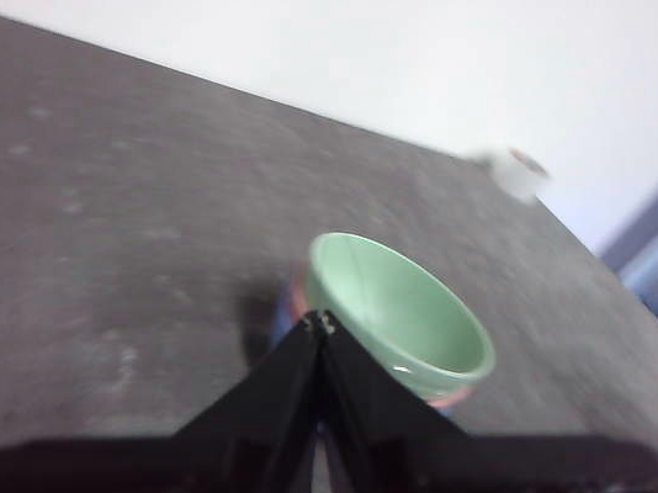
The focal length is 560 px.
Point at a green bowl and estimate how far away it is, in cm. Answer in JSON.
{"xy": [401, 313], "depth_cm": 47.3}
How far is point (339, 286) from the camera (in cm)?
45.8
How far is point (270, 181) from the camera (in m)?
0.686
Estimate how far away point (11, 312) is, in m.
0.376
